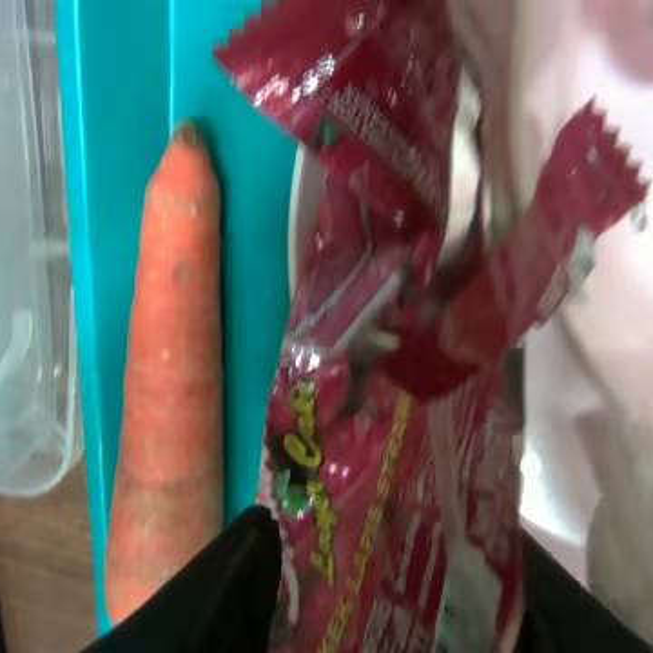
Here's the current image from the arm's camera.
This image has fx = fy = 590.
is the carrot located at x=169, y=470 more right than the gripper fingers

no

